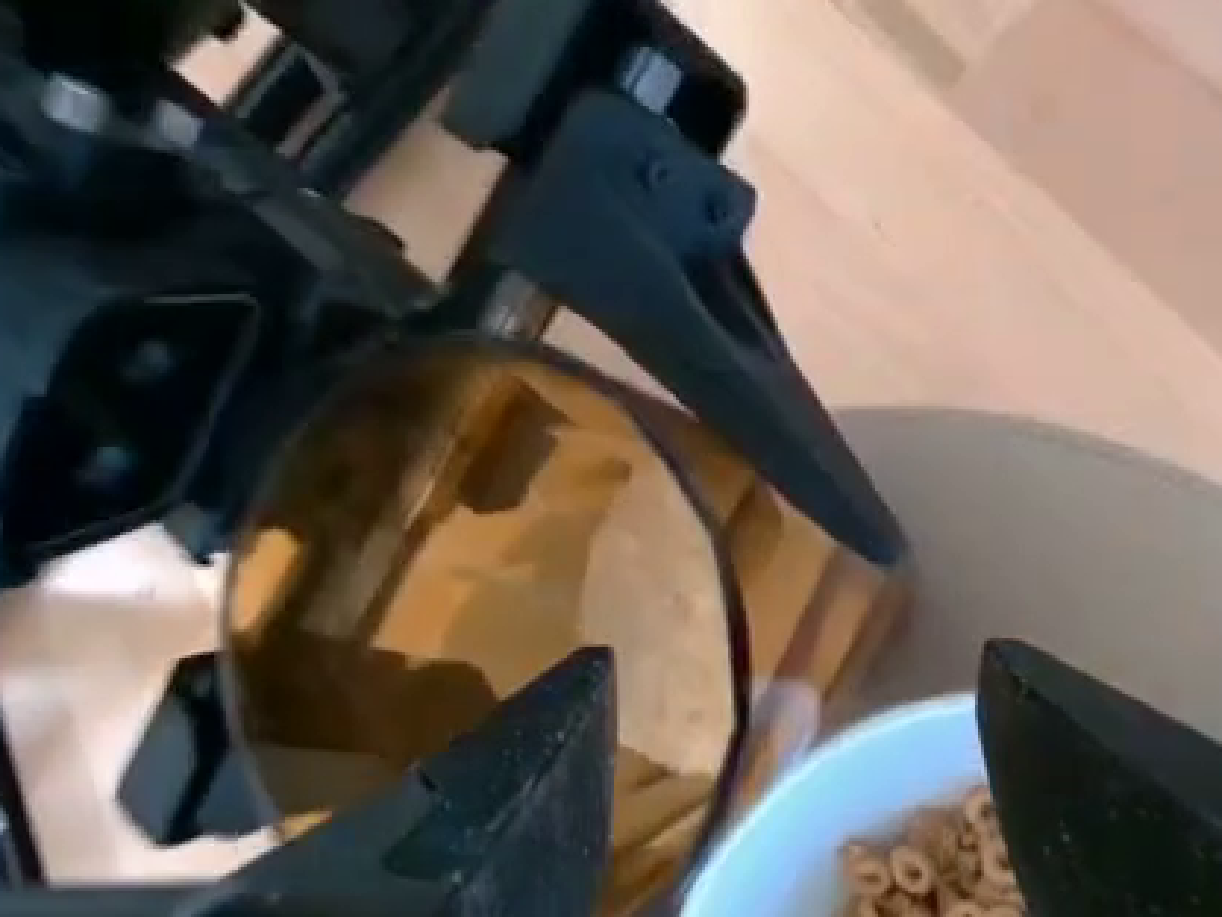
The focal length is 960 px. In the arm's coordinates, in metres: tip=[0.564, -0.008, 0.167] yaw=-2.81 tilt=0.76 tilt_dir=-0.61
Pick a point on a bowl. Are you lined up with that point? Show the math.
Bowl: at (900, 762)
Spot straight below the gripper: (1044, 718)
Error right in the image ≈ -0.023 m
Error up in the image ≈ -0.010 m
Image right, in the arm's axes = (cos(yaw), sin(yaw)) = (cos(-2.81), sin(-2.81)) = (-0.946, -0.326)
Image up, in the arm's axes = (-sin(yaw), cos(yaw)) = (0.326, -0.946)
Move = error right × image right + error up × image up = -0.023 × (-0.946, -0.326) + (-0.010) × (0.326, -0.946) = (0.018, 0.017) m
Goal = tip + move = (0.564, -0.008) + (0.018, 0.017) = (0.582, 0.009) m
Distance to move = √(0.018² + 0.017²) = 0.025 m
Lined up (within 0.02 m)? 0.025 ≥ 0.02, so no
